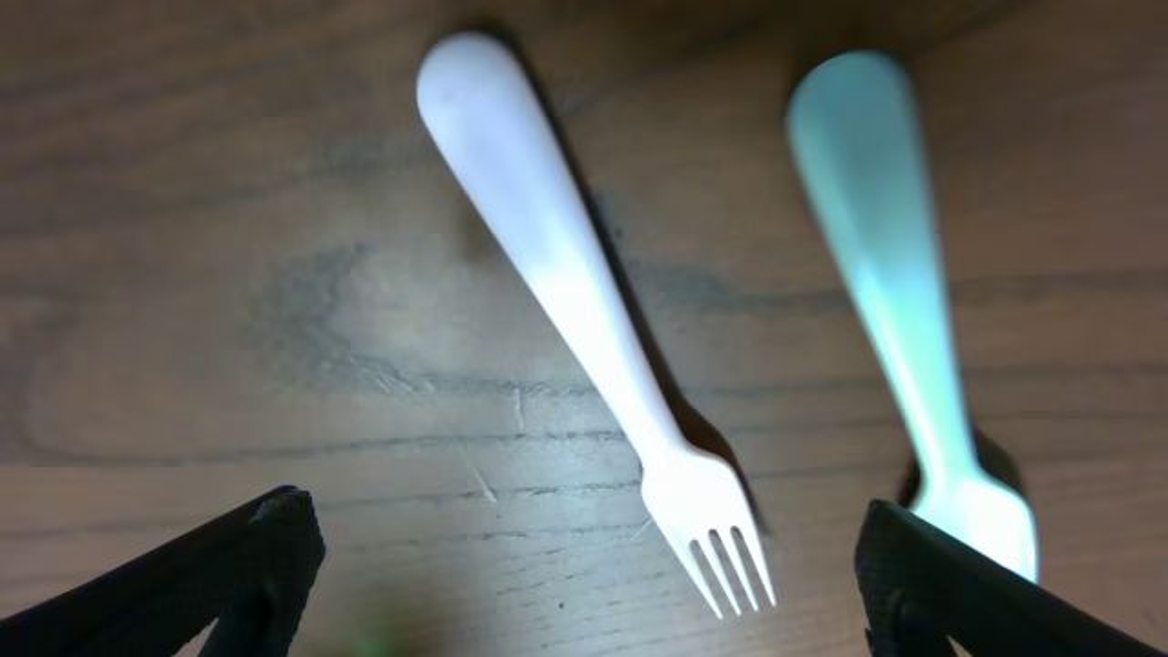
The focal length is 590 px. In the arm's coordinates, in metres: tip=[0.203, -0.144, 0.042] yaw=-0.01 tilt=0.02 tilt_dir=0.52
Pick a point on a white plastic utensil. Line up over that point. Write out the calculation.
White plastic utensil: at (480, 108)
Going straight down, the gripper lands at: (576, 369)
Error right in the image: about -0.020 m
Error up in the image: about 0.062 m
Image right, in the arm's axes = (cos(yaw), sin(yaw)) = (cos(-0.01), sin(-0.01)) = (1.000, -0.010)
Image up, in the arm's axes = (-sin(yaw), cos(yaw)) = (0.010, 1.000)
Move = error right * image right + error up * image up = -0.020 * (1.000, -0.010) + 0.062 * (0.010, 1.000) = (-0.019, 0.062) m
Target = tip + move = (0.203, -0.144) + (-0.019, 0.062) = (0.184, -0.082) m
Distance to move = sqrt((-0.019)^2 + 0.062^2) = 0.065 m
Lined up before the move (within 0.02 m)? 0.065 >= 0.02, so no
